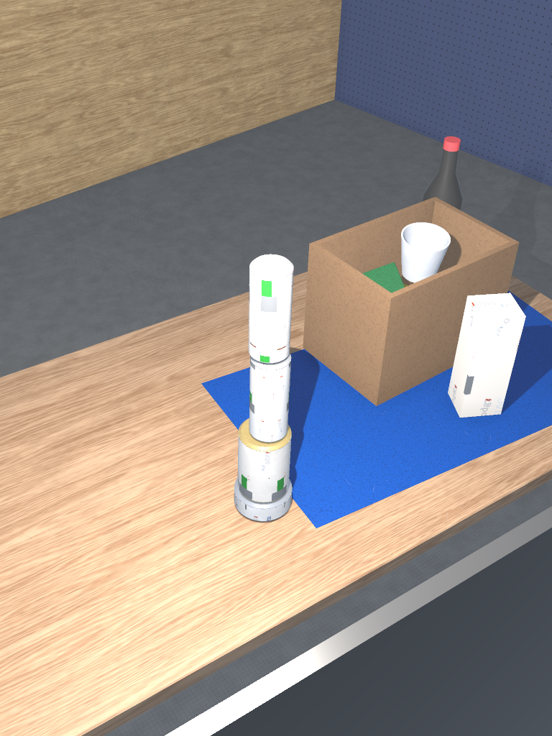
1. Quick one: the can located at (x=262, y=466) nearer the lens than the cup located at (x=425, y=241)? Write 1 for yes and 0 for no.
1
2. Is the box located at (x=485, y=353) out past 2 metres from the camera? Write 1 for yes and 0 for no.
0
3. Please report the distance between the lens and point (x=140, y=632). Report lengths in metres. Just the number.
1.10
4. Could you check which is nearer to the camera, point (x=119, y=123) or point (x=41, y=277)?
point (x=41, y=277)
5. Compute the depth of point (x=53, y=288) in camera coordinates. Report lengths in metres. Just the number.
3.27
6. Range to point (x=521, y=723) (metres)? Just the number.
1.22
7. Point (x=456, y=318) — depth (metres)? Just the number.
1.47
